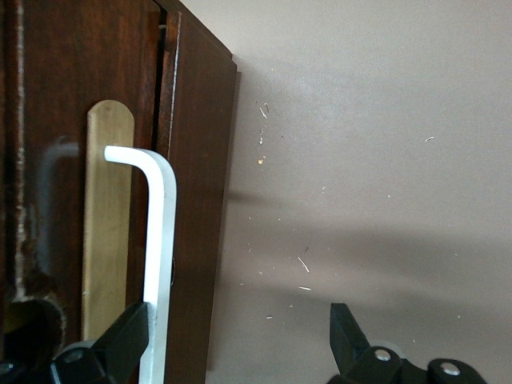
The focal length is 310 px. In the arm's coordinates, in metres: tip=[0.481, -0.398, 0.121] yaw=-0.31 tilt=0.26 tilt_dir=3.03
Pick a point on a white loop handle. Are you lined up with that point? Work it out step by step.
White loop handle: pixel (160, 240)
Going straight down, the gripper lands at: (283, 243)
Offset right in the image ≈ -0.027 m
Offset up in the image ≈ 0.046 m
Image right, in the arm's axes = (cos(yaw), sin(yaw)) = (cos(-0.31), sin(-0.31)) = (0.952, -0.305)
Image up, in the arm's axes = (-sin(yaw), cos(yaw)) = (0.305, 0.952)
Move = offset right × image right + offset up × image up = -0.027 × (0.952, -0.305) + 0.046 × (0.305, 0.952) = (-0.012, 0.052) m
Goal = tip + move = (0.481, -0.398) + (-0.012, 0.052) = (0.469, -0.346) m
Length of the move = √((-0.012)² + 0.052²) = 0.053 m
Lined up (within 0.02 m)? 0.053 ≥ 0.02, so no
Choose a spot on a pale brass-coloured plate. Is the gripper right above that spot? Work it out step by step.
Pale brass-coloured plate: pixel (109, 223)
Going straight down, the gripper lands at: (283, 243)
Offset right in the image ≈ -0.057 m
Offset up in the image ≈ 0.051 m
Image right, in the arm's axes = (cos(yaw), sin(yaw)) = (cos(-0.31), sin(-0.31)) = (0.952, -0.305)
Image up, in the arm's axes = (-sin(yaw), cos(yaw)) = (0.305, 0.952)
Move = offset right × image right + offset up × image up = -0.057 × (0.952, -0.305) + 0.051 × (0.305, 0.952) = (-0.039, 0.066) m
Goal = tip + move = (0.481, -0.398) + (-0.039, 0.066) = (0.442, -0.332) m
Length of the move = √((-0.039)² + 0.066²) = 0.077 m
Lined up (within 0.02 m)? 0.077 ≥ 0.02, so no
